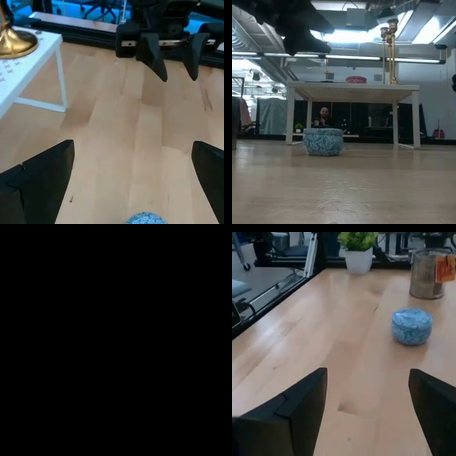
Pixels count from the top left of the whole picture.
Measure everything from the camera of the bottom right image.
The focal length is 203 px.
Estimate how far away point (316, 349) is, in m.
0.316
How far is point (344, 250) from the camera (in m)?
0.579
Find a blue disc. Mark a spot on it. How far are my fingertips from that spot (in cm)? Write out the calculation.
Where the fingertips would meet: at (371, 377), depth: about 10.9 cm
Blue disc: at (412, 327), depth: about 28.7 cm
Forward = object depth - fingertip depth = 28.7 - 10.9 = 17.8 cm
Right of the fingertips: about 7.6 cm
Down from the fingertips: about -4.1 cm
Distance = sqrt(forward^2 + right^2 + down^2) = sqrt(17.8^2 + 7.6^2 + (-4.1)^2) = 19.8 cm
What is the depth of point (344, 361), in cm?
28.8
